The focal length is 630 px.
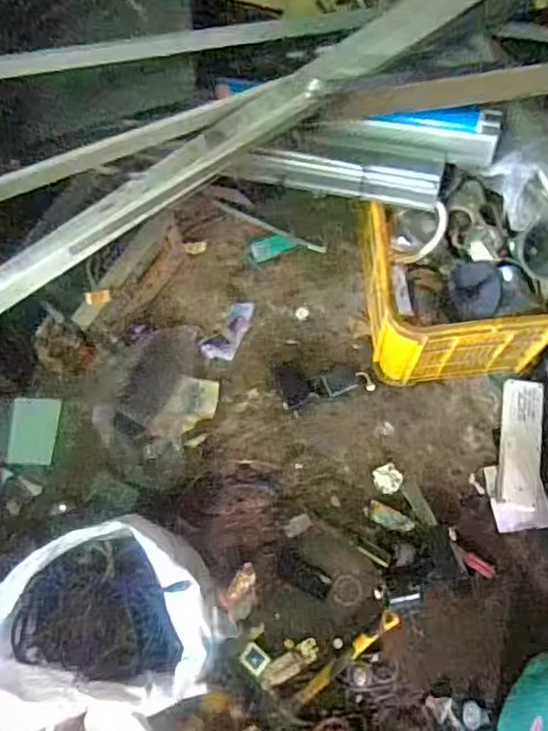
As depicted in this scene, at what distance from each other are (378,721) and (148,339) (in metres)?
0.88

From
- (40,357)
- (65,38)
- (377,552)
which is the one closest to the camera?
(65,38)

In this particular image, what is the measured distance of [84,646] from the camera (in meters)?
0.91

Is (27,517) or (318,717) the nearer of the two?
(318,717)

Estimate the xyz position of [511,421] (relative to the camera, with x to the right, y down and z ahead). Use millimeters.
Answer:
(488, 116, 1271)

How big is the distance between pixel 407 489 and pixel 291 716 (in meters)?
0.48

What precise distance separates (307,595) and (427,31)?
1.02 meters

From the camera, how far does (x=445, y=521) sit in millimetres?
1249

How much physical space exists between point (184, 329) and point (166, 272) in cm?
13.5

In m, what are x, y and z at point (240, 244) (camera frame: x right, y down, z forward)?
(-0.076, -0.273, 1.442)

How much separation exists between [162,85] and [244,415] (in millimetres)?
641

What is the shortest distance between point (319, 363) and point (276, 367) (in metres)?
0.09

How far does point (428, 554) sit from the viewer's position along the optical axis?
119.1 centimetres

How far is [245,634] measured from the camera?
1.17 meters

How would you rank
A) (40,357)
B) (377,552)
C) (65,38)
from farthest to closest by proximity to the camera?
(40,357) > (377,552) > (65,38)

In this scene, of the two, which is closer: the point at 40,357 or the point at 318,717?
the point at 318,717

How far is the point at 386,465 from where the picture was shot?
50.03 inches

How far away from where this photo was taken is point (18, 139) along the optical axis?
1088mm

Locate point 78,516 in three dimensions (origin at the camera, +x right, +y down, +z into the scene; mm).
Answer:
(-375, 290, 1205)

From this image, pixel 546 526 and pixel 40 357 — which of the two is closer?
pixel 546 526

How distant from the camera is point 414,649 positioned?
1.17 metres

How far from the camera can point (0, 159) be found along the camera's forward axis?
1089 millimetres

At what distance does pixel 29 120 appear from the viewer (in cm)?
108.3
